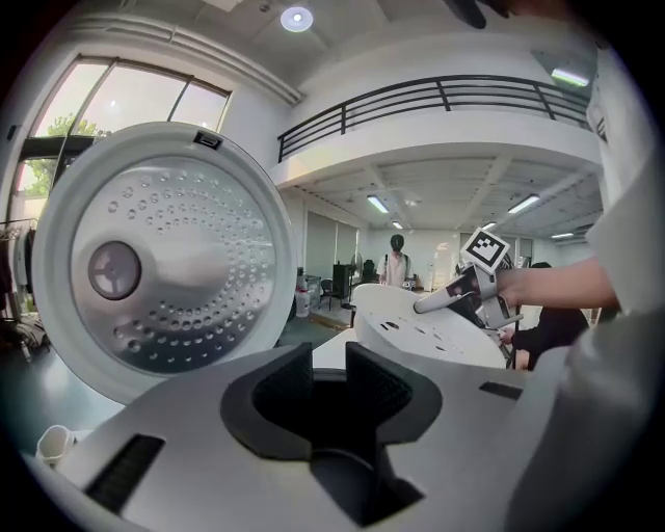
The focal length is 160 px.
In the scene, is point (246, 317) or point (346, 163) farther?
point (346, 163)

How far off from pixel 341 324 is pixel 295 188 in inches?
123.67

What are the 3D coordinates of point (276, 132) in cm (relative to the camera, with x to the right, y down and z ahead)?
(-111.1, -298.3, 276.7)

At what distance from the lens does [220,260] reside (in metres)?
0.145

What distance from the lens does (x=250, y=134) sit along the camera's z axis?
2362 mm

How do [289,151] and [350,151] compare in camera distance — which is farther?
[289,151]

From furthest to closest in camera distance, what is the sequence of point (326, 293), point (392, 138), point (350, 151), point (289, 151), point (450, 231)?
point (450, 231)
point (326, 293)
point (289, 151)
point (350, 151)
point (392, 138)

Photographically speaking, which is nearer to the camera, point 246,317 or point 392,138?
point 246,317

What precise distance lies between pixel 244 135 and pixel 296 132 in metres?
1.034

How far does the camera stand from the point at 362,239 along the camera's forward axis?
236.84 inches

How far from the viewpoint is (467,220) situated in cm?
388.4

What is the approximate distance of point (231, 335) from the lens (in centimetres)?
15.0

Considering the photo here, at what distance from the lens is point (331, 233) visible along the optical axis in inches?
193.60

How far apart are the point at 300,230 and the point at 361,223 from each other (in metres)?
3.009

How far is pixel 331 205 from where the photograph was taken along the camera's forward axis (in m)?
4.693

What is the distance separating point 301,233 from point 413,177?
2745 millimetres

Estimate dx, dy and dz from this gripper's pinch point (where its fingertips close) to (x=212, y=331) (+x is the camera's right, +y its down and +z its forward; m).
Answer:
(-0.125, 0.013, 0.023)

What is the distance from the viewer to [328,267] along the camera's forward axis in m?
4.935

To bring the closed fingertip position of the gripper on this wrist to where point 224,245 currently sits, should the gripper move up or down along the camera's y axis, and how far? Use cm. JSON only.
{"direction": "up", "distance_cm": 7.6}

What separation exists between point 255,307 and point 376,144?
7.317ft

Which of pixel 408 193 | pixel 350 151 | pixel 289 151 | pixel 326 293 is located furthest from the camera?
pixel 326 293

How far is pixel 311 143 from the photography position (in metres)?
2.434

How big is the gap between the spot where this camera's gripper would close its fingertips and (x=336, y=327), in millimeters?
2589

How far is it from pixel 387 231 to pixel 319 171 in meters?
5.016

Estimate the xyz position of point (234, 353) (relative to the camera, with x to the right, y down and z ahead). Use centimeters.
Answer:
(-10.3, 9.7, 14.7)

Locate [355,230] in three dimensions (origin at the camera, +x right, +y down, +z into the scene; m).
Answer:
(1.124, -1.428, 5.979)

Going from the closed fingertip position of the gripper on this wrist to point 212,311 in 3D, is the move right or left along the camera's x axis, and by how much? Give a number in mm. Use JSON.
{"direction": "left", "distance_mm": 124}
